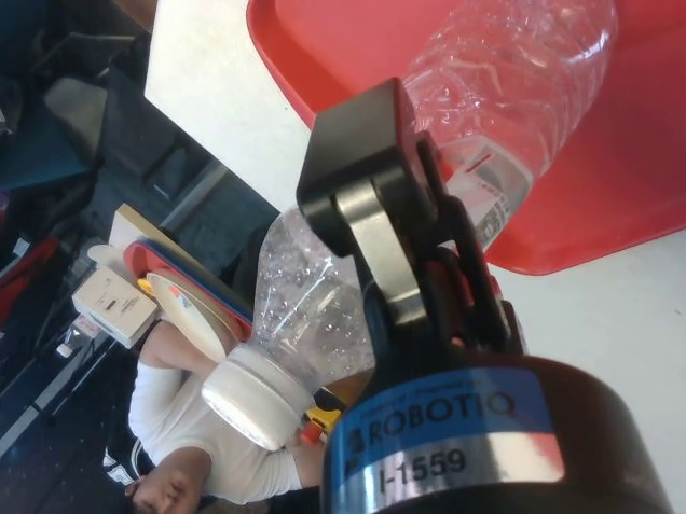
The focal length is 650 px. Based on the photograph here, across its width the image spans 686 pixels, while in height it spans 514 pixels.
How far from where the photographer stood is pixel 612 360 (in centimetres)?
50.3

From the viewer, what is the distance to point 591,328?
486 millimetres

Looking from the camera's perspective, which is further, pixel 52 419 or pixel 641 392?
pixel 52 419

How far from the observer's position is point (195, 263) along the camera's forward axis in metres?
1.238

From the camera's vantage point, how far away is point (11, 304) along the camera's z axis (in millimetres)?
2691

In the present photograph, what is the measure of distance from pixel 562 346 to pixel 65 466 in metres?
4.211

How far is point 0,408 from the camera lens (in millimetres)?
3891

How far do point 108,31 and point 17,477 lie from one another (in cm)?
289.6

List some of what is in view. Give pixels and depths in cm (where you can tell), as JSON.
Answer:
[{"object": "tray", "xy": [636, 172], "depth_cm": 34.6}, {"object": "bottle", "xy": [506, 100]}, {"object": "white sleeve", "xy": [177, 403], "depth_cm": 183.8}]

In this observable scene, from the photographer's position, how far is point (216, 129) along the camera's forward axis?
593 mm

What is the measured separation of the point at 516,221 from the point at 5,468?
14.001 feet

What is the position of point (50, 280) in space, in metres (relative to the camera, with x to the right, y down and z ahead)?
(-1.811, 0.148, 4.099)

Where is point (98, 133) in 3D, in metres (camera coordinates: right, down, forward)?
(-0.739, -0.375, 2.011)

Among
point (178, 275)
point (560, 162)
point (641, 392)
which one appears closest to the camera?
point (560, 162)

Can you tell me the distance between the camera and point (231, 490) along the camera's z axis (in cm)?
186.7

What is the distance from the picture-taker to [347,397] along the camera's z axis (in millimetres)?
1189

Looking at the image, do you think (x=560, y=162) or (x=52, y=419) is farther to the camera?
(x=52, y=419)

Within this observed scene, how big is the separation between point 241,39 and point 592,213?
0.264m
